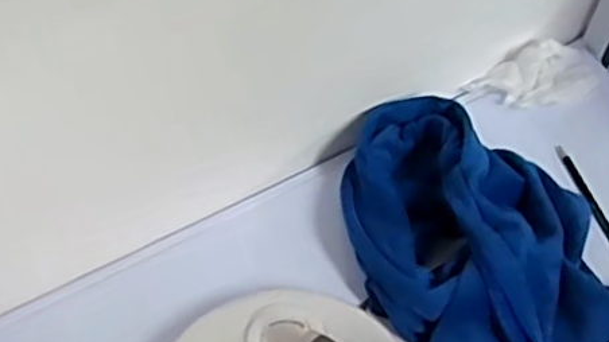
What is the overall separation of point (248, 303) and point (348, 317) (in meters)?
0.081

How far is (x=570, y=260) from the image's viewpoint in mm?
671

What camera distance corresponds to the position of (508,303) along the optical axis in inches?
24.11

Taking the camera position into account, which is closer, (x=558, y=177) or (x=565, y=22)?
(x=558, y=177)

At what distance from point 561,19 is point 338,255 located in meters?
0.358

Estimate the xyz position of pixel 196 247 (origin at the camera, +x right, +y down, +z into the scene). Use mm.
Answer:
(-99, 70, 739)

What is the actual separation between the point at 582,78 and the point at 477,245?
0.264m

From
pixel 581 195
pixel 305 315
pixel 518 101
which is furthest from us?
pixel 518 101

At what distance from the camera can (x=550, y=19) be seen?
2.616 feet

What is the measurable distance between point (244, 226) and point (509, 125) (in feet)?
0.942

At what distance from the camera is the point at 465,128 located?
0.700 meters

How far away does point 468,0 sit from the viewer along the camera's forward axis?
77.4cm

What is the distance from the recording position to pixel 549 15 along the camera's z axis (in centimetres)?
79.3

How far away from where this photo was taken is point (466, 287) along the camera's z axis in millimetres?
621

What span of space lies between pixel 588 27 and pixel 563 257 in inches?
11.39

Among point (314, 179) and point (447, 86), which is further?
point (447, 86)

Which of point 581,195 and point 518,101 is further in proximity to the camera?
point 518,101

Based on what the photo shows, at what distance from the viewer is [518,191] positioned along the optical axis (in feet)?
2.250

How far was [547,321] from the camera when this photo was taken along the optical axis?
636 millimetres

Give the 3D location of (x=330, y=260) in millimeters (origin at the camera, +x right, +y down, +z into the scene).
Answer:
(23, 78, 688)

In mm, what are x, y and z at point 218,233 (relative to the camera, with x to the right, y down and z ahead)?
(-79, 58, 740)

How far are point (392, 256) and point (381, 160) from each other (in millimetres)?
102

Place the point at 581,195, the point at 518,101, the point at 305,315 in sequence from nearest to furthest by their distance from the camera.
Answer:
the point at 305,315 → the point at 581,195 → the point at 518,101
